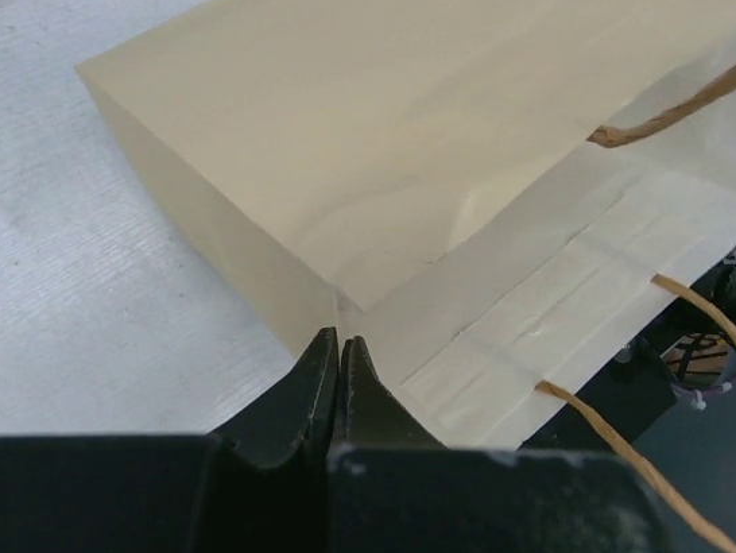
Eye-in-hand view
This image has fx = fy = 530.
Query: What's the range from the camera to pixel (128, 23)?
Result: About 14.0 inches.
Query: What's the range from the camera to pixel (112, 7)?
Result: About 13.8 inches.
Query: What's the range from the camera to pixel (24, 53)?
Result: About 13.1 inches.
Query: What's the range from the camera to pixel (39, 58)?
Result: About 13.2 inches.
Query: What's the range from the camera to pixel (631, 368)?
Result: About 19.2 inches.
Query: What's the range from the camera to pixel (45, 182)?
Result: About 13.2 inches.
